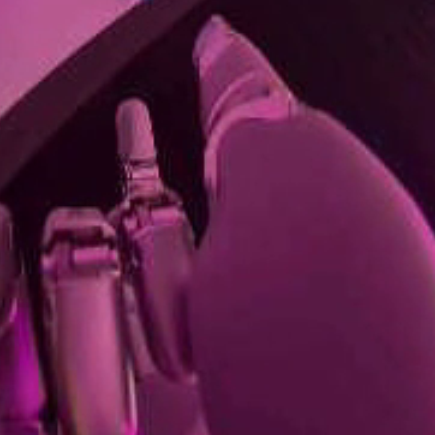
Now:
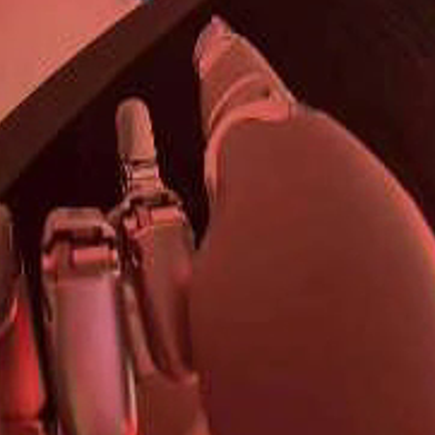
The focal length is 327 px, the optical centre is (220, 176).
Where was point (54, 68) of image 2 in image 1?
[53, 65]
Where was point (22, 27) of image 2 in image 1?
[22, 23]
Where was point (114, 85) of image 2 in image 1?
[113, 84]
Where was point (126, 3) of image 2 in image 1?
[125, 0]
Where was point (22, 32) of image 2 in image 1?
[22, 28]
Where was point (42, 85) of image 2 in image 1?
[41, 82]
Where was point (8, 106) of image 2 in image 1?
[7, 103]
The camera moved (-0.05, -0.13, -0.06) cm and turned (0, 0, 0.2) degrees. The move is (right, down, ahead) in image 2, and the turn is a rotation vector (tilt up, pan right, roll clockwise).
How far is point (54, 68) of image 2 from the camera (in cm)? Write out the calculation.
In image 1: (53, 65)
Lens distortion: too large to triangulate
Estimated depth: about 24.2 cm
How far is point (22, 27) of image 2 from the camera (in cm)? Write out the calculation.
In image 1: (22, 23)
Lens distortion: too large to triangulate
Estimated depth: about 17.6 cm
